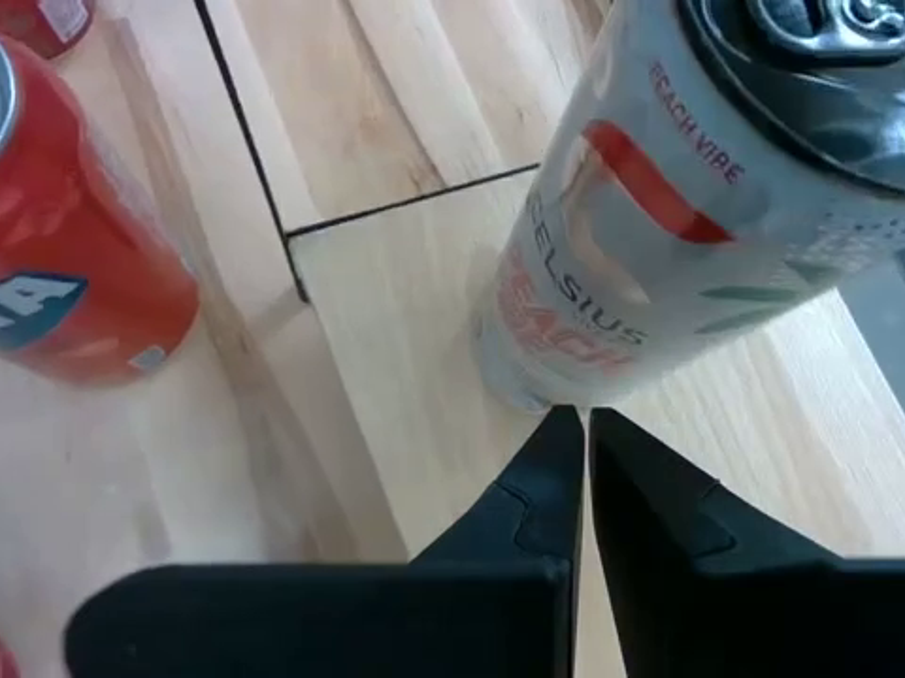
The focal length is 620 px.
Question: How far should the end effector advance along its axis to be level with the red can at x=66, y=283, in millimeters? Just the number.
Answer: 49

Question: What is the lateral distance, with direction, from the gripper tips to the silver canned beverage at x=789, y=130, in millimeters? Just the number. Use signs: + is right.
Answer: 24

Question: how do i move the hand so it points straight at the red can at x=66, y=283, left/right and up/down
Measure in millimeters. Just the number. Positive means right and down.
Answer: -128, -15

